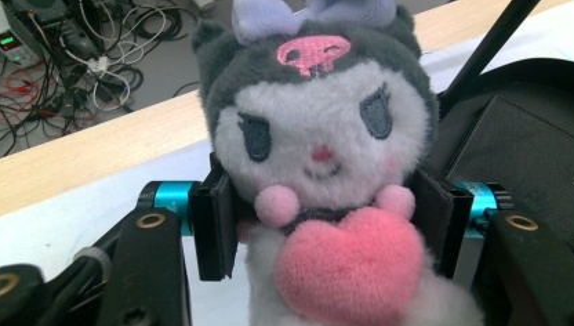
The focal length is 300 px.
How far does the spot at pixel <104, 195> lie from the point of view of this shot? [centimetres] 23.8 centimetres.
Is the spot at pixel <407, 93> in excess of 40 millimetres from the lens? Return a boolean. True
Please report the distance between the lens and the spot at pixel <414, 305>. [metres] 0.063 metres.
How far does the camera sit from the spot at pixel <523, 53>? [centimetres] 30.5 centimetres.
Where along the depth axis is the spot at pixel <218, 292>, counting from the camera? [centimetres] 20.2 centimetres.
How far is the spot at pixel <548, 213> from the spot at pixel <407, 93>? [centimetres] 20.5 centimetres.
